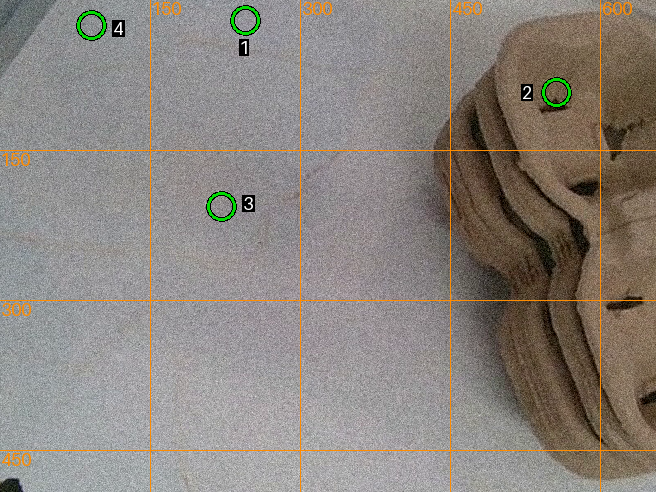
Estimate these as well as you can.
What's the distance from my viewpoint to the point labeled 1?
43.9 cm.
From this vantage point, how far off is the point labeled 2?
34.4 cm.
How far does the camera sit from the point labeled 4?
41.5 cm.
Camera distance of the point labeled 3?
37.8 cm.
